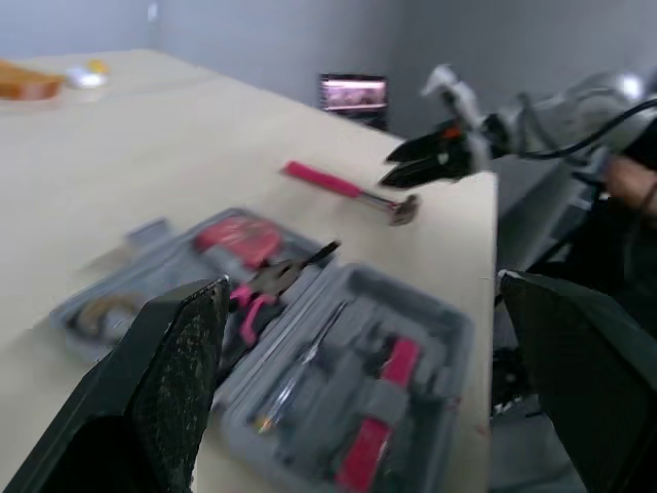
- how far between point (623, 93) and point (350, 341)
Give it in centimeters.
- about 33.8 cm
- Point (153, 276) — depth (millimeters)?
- about 278 mm
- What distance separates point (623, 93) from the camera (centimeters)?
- about 36.3 cm
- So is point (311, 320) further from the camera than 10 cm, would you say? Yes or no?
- yes
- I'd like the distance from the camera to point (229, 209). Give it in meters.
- about 0.369 m
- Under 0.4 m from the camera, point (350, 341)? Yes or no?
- yes
